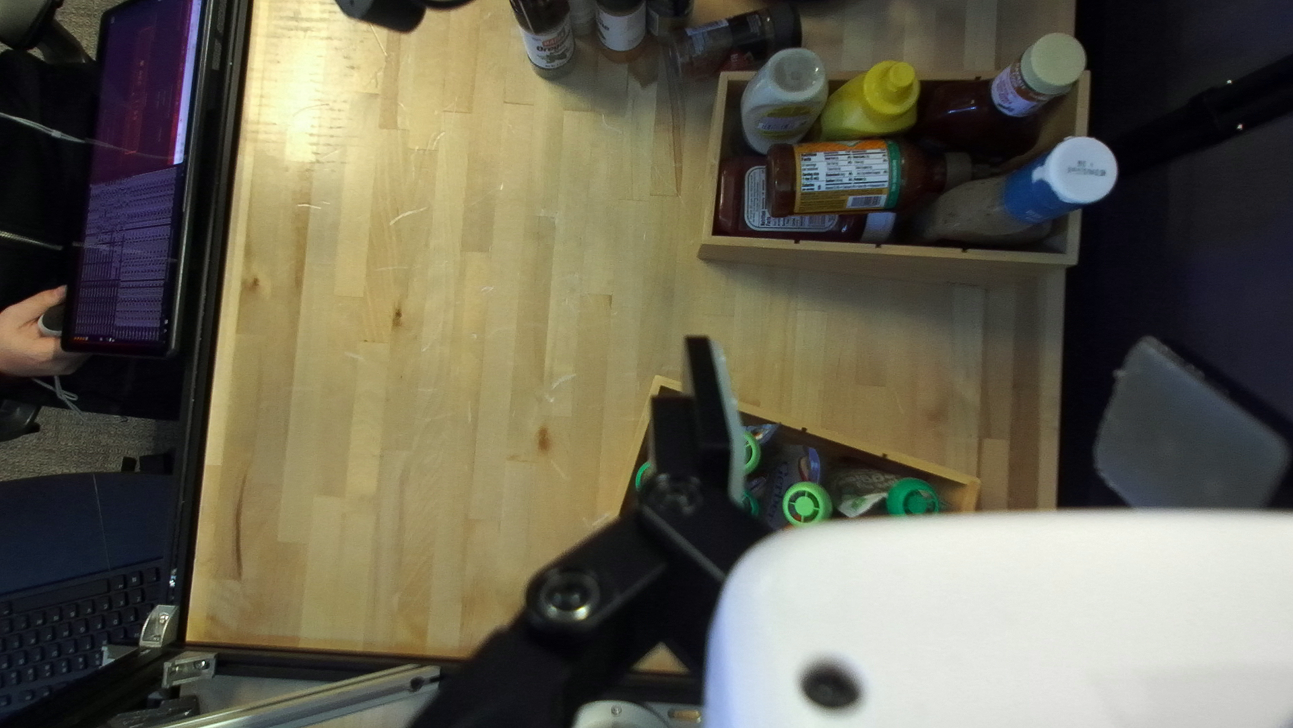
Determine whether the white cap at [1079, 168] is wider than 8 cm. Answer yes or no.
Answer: No.
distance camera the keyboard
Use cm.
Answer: 80.2
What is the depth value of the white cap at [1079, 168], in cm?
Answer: 42.7
